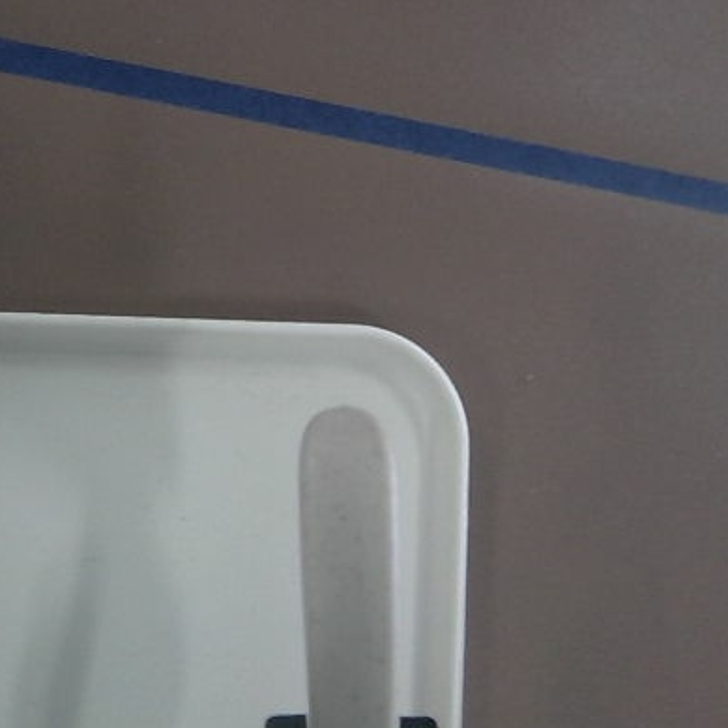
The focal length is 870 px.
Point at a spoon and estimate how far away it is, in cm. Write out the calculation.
Position in the image: (349, 541)
Endpoints: (303, 579), (392, 576)
Size in pixels = sqrt((392 - 303)^2 + (579 - 576)^2) = 89 px
Physical size: about 1.6 cm
Distance = focal length * physical size / size in pixels = 870 * 1.6 / 89 = 15.6 cm
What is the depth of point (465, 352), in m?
0.260
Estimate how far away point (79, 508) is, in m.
0.239
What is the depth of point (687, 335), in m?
0.270
